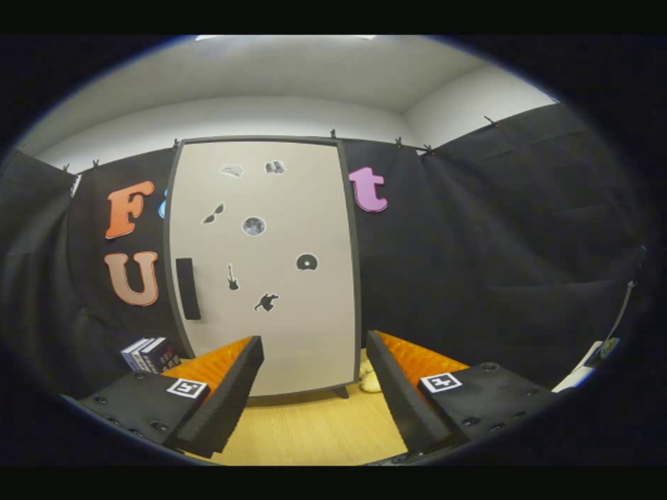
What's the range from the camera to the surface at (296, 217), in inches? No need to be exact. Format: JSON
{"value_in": 20}
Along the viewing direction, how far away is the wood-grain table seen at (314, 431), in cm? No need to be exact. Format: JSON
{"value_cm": 37}
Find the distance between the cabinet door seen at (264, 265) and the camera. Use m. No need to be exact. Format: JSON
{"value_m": 0.47}
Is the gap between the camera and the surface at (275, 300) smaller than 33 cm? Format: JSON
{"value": false}
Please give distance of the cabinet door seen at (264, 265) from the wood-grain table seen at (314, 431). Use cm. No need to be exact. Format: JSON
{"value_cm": 46}
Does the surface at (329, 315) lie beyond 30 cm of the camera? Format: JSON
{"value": true}
